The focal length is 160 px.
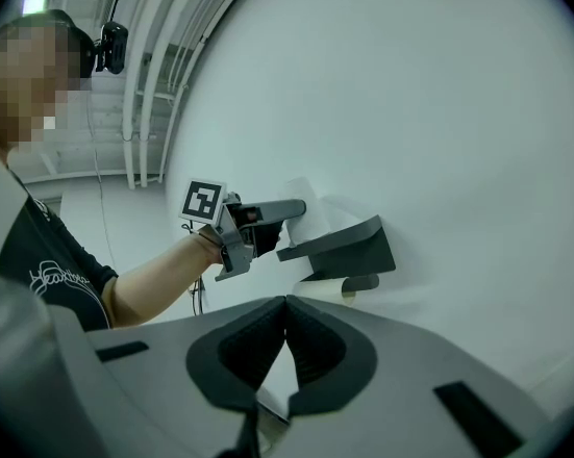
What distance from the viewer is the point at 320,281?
0.241 meters

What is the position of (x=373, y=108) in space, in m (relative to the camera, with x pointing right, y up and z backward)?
(0.150, 0.206, -0.208)

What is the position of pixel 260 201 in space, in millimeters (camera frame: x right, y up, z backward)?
(-75, 79, -441)

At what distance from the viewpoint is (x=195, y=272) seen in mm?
244

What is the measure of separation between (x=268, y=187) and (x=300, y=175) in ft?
0.366

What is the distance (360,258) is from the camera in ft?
0.890

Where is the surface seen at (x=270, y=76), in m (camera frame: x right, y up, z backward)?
(-0.049, 0.448, -0.346)

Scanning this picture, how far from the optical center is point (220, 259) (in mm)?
248

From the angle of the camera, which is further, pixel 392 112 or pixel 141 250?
pixel 141 250

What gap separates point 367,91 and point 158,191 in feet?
8.850

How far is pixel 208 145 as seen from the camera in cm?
66.5

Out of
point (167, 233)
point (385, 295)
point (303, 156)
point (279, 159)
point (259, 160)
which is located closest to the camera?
point (385, 295)

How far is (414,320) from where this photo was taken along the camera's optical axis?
211 mm

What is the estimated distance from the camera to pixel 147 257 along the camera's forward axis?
162.1 cm

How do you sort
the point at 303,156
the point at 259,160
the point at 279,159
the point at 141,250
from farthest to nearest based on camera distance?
the point at 141,250 > the point at 259,160 > the point at 279,159 > the point at 303,156

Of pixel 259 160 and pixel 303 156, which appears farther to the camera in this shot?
pixel 259 160

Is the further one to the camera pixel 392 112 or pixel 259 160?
pixel 259 160

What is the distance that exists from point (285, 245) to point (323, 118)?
0.304m

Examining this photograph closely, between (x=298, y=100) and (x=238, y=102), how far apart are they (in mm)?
307

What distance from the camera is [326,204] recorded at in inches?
11.95

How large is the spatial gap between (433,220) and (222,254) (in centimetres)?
32.9

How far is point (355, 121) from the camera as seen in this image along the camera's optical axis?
23.4cm

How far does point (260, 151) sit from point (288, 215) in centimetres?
28.1
